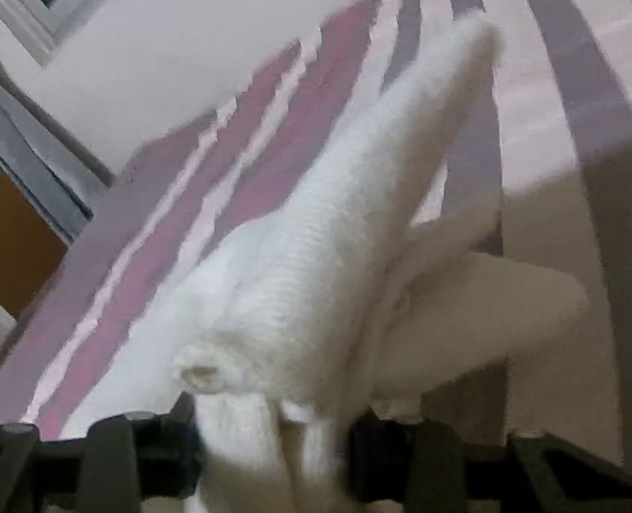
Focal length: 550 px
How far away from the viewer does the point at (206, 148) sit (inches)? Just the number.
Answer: 39
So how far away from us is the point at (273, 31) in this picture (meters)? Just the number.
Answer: 1.17
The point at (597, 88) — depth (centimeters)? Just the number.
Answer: 36
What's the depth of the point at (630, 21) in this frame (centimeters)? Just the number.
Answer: 39
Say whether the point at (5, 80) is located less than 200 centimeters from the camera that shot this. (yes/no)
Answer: yes
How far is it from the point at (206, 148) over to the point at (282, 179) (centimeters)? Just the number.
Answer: 43
